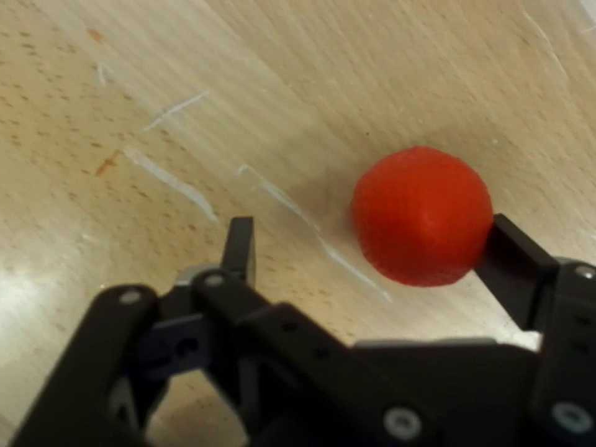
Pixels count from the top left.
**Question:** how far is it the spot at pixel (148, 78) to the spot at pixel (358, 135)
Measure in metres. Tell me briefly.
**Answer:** Roughly 0.083 m.

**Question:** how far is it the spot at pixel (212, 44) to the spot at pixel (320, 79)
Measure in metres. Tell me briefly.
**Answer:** Roughly 0.043 m.

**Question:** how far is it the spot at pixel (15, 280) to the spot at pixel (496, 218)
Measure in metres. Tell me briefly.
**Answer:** Roughly 0.184 m.

